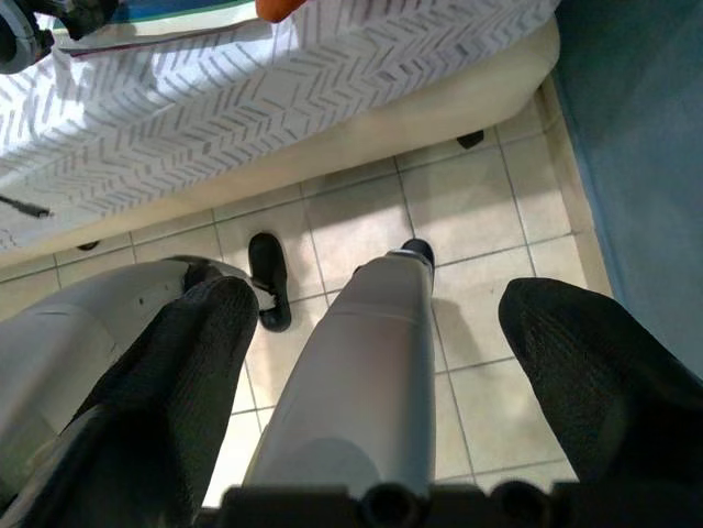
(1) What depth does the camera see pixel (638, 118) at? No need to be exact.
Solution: around 20 inches
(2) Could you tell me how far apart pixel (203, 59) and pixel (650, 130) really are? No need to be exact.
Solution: around 19 inches
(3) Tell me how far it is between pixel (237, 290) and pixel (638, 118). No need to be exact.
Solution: around 22 inches
